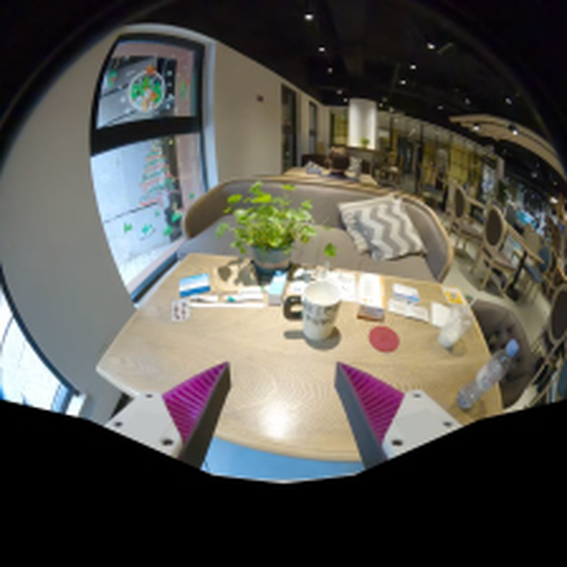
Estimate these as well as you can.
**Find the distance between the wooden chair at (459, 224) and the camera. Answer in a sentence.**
That's 2.243 metres.

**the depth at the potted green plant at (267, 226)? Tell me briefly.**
Somewhere near 0.647 metres.

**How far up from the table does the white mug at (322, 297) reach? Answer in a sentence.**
It's 0.131 metres tall.

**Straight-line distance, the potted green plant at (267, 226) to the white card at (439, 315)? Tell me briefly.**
About 0.633 metres.

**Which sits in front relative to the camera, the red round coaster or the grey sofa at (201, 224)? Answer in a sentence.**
That's the red round coaster.

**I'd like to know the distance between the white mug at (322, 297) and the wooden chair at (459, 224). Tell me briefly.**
Around 3.001 metres, point to point.

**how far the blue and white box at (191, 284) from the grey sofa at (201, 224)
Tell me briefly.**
About 0.988 metres.

